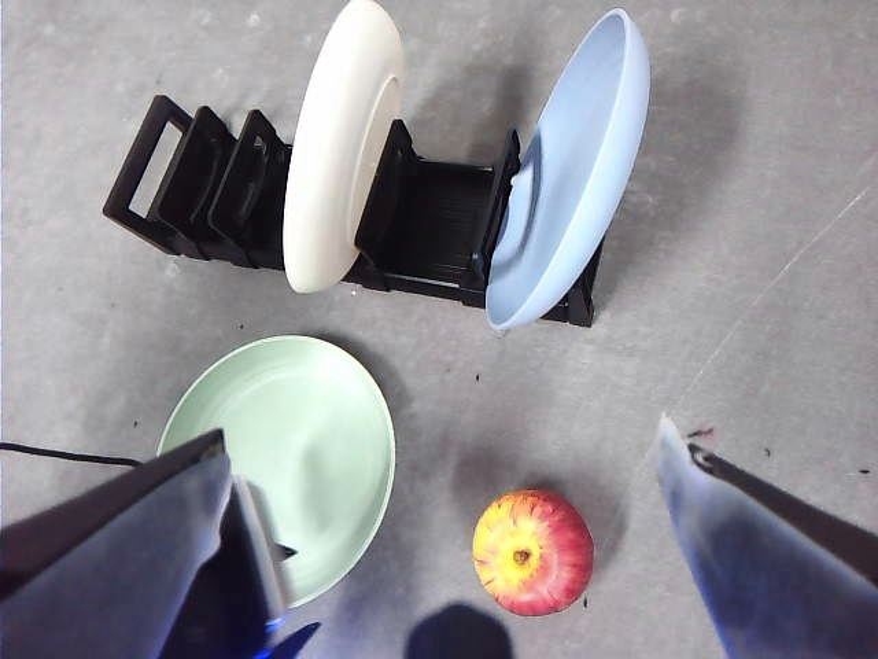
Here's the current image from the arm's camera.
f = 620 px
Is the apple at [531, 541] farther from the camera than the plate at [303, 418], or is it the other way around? plate
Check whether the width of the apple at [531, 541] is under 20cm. Yes.
